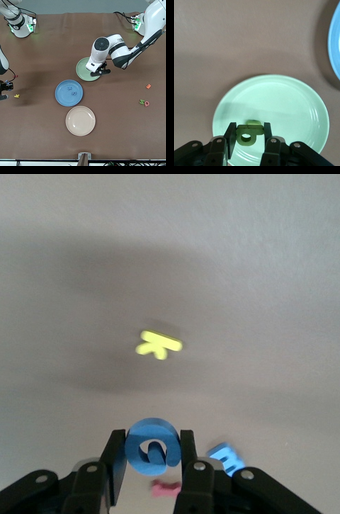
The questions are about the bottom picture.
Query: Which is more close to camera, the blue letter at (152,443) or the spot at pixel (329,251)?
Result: The blue letter at (152,443) sits closer.
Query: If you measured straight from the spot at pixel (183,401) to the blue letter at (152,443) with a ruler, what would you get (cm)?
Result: Roughly 11 cm.
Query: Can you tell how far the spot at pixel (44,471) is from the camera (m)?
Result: Somewhere near 0.11 m.
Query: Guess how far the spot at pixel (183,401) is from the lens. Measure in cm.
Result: Around 26 cm.
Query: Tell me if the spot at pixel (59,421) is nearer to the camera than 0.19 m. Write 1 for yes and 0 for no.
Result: 0
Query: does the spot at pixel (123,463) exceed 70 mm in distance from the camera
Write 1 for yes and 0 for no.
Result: 1
